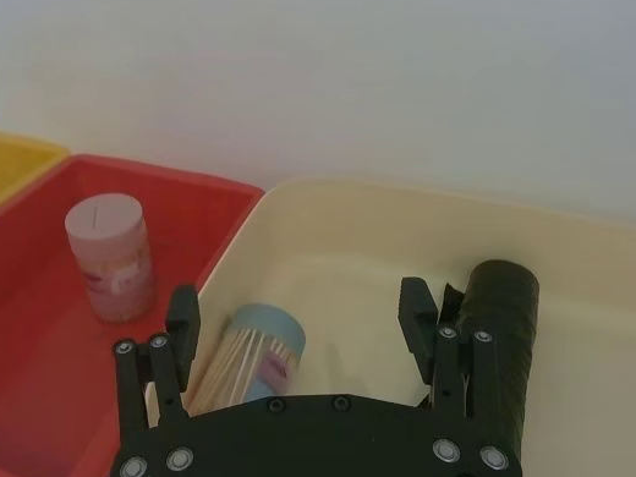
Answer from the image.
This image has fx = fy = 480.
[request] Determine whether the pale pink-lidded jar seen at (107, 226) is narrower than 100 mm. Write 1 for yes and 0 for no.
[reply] 1
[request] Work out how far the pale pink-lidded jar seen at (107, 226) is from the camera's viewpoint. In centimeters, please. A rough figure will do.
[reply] The depth of the pale pink-lidded jar seen at (107, 226) is 30 cm.
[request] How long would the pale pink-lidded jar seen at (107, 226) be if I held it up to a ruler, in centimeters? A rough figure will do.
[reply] Judging from the image, the pale pink-lidded jar seen at (107, 226) is about 9 cm long.
